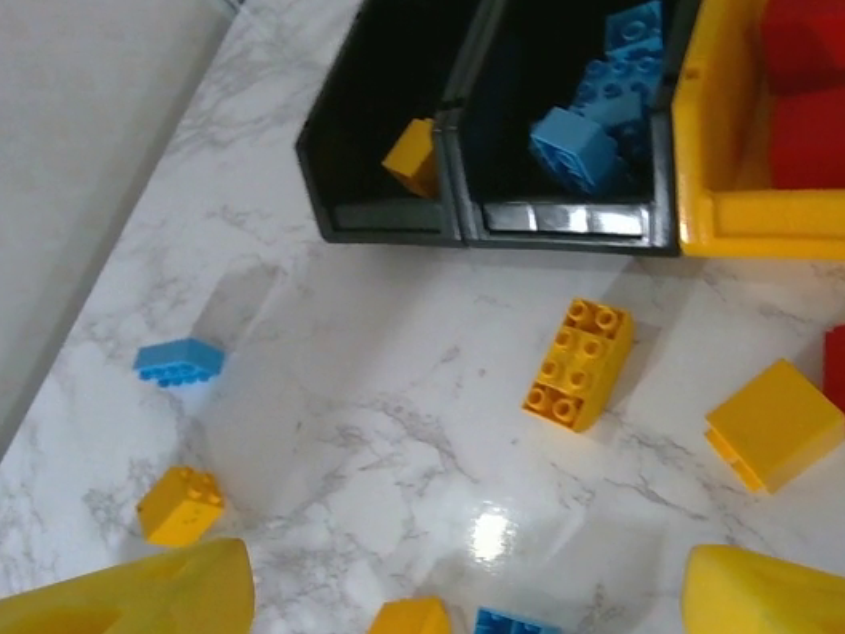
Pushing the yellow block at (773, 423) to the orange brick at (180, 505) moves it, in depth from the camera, farther
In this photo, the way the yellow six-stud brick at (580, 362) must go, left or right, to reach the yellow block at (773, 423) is right.
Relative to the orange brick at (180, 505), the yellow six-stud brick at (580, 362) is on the right in the image.
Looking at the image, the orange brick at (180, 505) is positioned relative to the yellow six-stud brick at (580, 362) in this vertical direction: down.
